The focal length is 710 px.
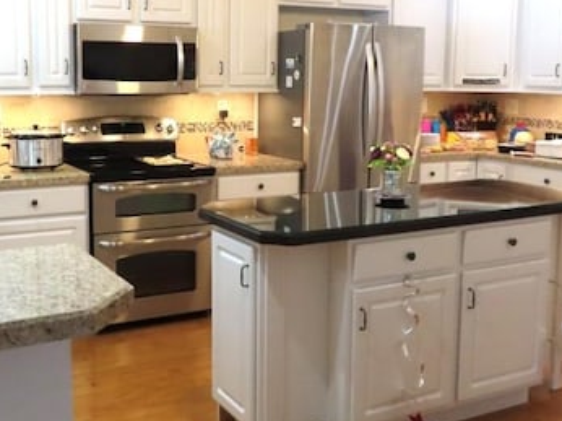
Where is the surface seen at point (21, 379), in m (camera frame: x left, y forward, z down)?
(0.44, 1.18, 0.28)

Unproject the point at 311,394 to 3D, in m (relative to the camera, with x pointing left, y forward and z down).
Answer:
(-0.11, 2.74, 0.69)

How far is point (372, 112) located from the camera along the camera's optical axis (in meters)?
4.57

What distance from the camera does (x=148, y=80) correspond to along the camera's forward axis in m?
4.15

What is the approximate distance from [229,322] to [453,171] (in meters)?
2.90

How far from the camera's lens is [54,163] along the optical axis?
385 centimetres

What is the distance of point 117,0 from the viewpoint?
3.99 m

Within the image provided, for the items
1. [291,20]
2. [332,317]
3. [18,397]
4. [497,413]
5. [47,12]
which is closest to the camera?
[18,397]

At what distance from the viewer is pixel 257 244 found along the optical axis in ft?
8.33

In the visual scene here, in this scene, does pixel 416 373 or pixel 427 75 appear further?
pixel 427 75

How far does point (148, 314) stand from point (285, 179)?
1.18 m

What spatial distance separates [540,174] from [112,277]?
4.14 m

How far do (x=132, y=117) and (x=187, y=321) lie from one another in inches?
52.2

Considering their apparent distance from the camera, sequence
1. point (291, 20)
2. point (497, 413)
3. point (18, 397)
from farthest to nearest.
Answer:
point (291, 20) → point (497, 413) → point (18, 397)

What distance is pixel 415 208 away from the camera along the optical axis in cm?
287

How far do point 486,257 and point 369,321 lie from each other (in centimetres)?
60

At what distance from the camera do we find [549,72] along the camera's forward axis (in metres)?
5.03

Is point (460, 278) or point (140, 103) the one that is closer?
point (460, 278)

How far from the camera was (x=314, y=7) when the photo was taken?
15.7 ft

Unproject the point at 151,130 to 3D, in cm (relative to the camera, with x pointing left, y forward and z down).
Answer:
(84, 451, -52)

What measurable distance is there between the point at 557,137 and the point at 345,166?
1703 millimetres

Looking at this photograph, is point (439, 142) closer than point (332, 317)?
No

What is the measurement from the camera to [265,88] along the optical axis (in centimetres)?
463
